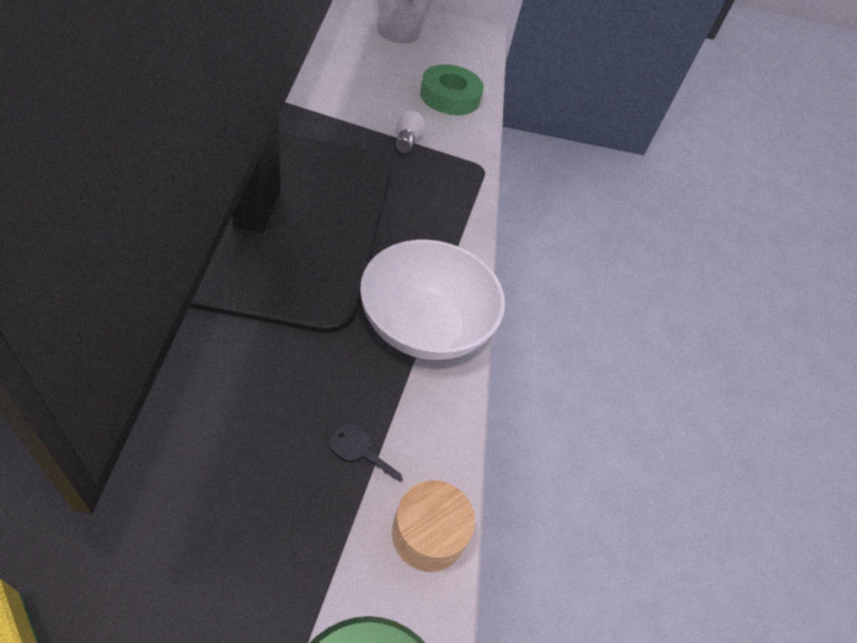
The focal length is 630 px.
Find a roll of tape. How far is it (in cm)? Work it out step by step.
Pixel: (453, 81)
Endpoints: (421, 83), (482, 95)
Apparent span = √((482 − 421)² + (95 − 83)²) = 62 px
Actual span ≈ 6.7 cm
Distance from the camera = focal length × actual span ÷ apparent span = 630 × 6.7 ÷ 62 = 68.1 cm
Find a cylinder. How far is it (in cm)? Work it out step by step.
Pixel: (433, 526)
Endpoints: (418, 570), (447, 483)
Apparent span = √((447 − 418)² + (570 − 483)²) = 92 px
Actual span ≈ 5.4 cm
Distance from the camera = focal length × actual span ÷ apparent span = 630 × 5.4 ÷ 92 = 37.0 cm
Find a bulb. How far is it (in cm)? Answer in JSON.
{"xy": [409, 130], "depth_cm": 62.1}
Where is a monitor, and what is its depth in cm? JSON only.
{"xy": [153, 206], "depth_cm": 27.1}
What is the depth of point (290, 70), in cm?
46.7
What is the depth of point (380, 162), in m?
0.604
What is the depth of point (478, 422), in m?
0.459
